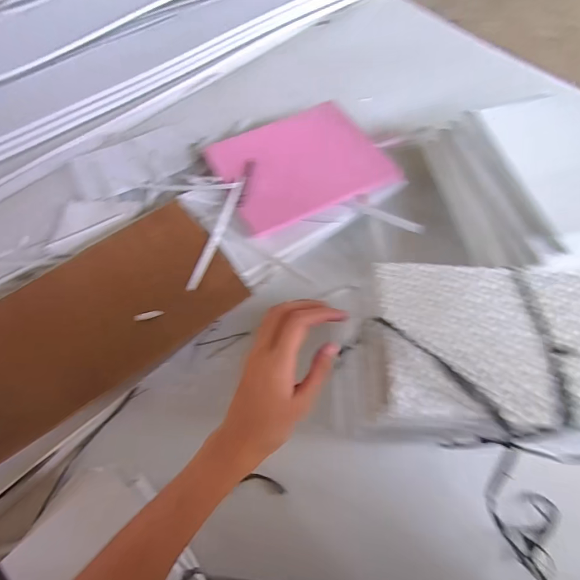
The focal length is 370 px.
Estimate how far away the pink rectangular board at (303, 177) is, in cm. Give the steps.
Endpoints: (238, 218), (390, 158)
Real span ~ 28.4 cm
Span in the image = sqrt((390 - 238)**2 + (218 - 158)**2) = 163 px
Distance from the camera = focal length * real span / span in the image = 370 * 28.4 / 163 = 64.5 cm
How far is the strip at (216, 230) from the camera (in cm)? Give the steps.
Endpoints: (240, 180), (191, 291)
Real span ~ 19.3 cm
Span in the image = sqrt((240 - 191)**2 + (291 - 180)**2) = 121 px
Distance from the camera = focal length * real span / span in the image = 370 * 19.3 / 121 = 59.0 cm
